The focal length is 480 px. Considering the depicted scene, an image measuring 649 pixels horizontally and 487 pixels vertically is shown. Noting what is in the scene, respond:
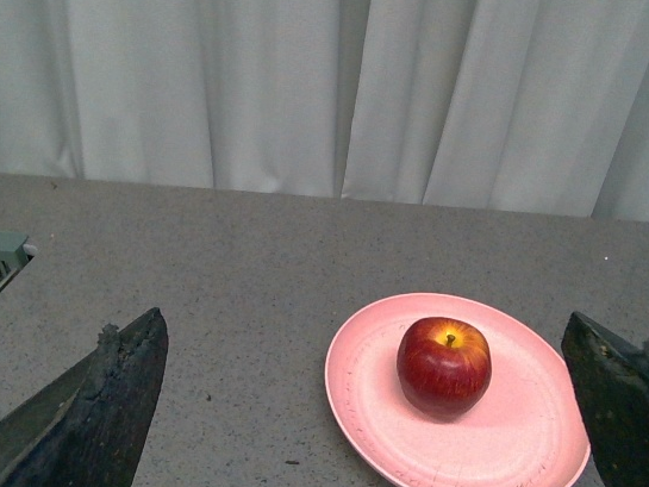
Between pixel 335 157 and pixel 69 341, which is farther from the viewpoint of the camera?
pixel 335 157

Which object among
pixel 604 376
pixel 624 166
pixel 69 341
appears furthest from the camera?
pixel 624 166

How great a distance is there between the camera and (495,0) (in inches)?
22.73

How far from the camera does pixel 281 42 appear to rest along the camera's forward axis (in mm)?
628

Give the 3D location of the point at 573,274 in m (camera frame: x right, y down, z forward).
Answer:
(0.326, 0.040, 0.624)

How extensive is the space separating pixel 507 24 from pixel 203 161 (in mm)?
467

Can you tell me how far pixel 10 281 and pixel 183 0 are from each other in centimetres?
40.7

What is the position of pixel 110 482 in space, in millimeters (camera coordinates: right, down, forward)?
(-35, 40, 78)

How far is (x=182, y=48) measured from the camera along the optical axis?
63.9cm

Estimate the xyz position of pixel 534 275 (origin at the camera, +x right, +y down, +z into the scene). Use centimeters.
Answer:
(27.0, 4.1, 61.5)

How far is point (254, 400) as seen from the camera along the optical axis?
0.423 m

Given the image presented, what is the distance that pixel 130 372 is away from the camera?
0.265ft

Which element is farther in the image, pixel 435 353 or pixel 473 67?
pixel 473 67

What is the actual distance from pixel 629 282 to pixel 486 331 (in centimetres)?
25.8

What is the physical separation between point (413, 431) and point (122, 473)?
0.358 metres

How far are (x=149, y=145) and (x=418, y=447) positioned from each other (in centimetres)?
57.6

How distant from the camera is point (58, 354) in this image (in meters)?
0.454

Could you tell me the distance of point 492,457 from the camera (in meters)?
0.386

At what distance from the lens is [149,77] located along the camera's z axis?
26.14 inches

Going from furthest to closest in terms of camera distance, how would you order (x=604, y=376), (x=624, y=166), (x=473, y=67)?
1. (x=624, y=166)
2. (x=473, y=67)
3. (x=604, y=376)

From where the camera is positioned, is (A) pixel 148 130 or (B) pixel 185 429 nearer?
(B) pixel 185 429

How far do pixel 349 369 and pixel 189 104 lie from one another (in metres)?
0.456

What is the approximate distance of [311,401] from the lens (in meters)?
0.426
